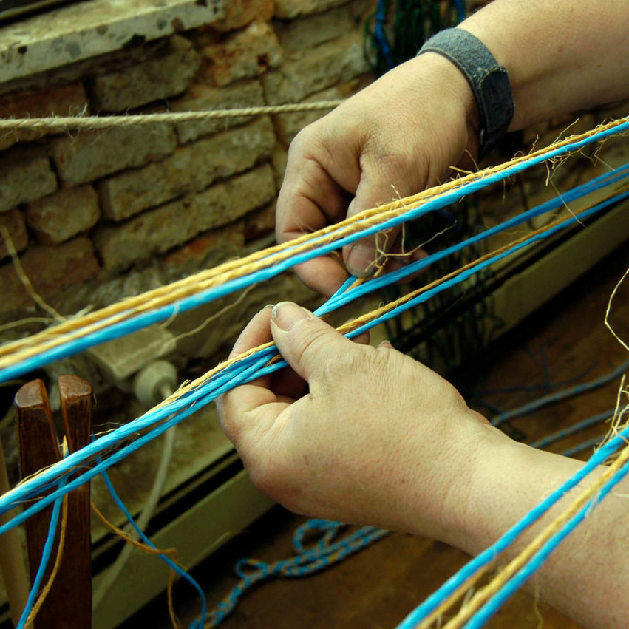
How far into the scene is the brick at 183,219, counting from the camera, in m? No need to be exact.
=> 1.09 m
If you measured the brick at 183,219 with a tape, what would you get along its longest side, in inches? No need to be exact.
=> 9 in
